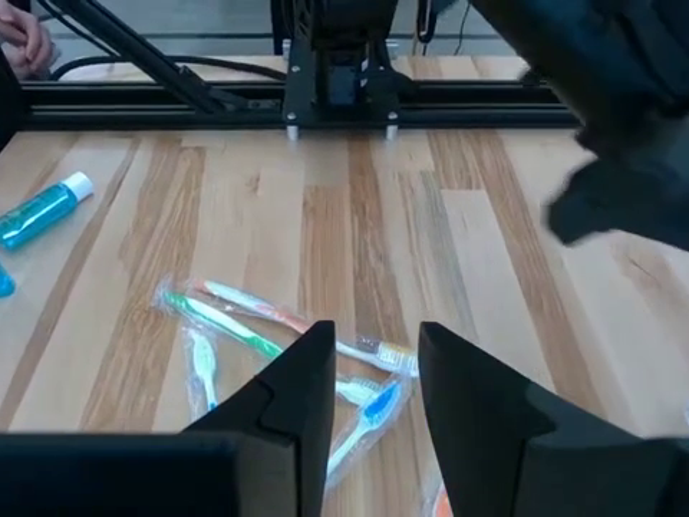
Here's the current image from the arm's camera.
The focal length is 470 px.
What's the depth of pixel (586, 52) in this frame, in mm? Around 195 mm
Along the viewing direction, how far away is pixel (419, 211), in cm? Around 42.6 cm
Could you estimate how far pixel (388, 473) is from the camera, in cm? Around 27.4 cm
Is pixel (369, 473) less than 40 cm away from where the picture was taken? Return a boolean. True
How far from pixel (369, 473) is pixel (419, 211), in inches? Around 9.2 in
